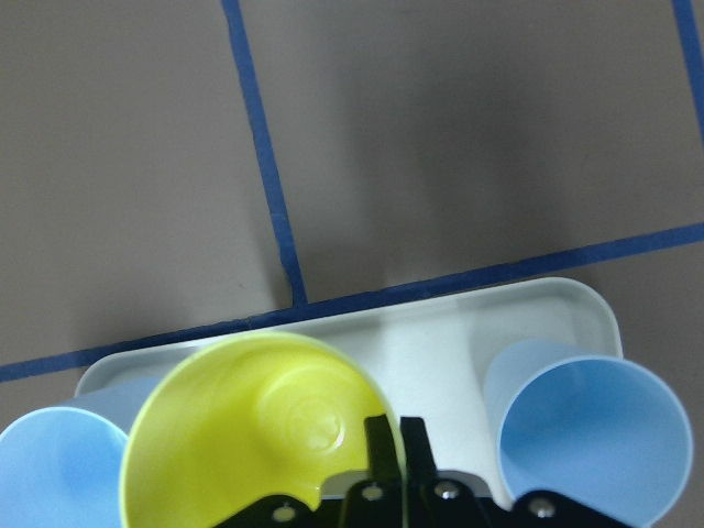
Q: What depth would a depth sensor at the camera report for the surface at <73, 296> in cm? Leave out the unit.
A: 29.6
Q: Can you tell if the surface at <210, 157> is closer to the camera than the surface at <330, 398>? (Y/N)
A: N
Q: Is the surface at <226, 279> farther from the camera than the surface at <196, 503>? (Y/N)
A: Y
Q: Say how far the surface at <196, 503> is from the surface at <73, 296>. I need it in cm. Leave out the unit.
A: 17.5
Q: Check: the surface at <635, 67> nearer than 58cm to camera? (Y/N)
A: Y
